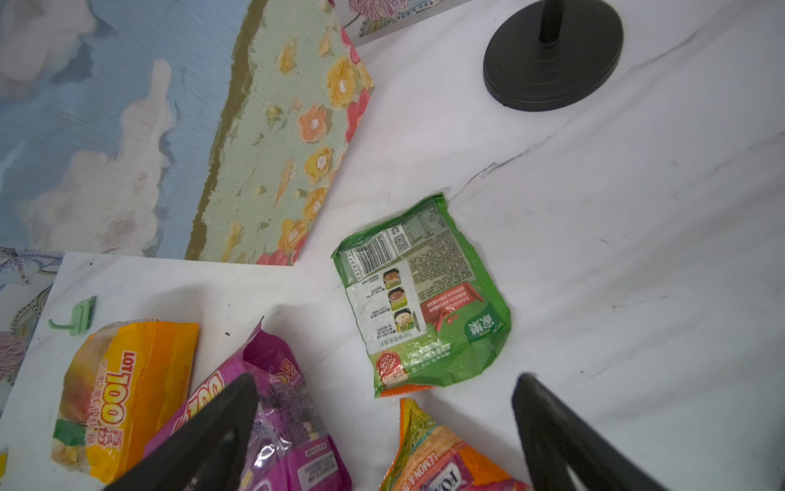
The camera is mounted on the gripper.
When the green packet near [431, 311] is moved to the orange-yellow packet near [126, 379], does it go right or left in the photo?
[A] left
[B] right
[A]
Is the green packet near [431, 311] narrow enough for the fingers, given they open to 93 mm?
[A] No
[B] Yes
[A]
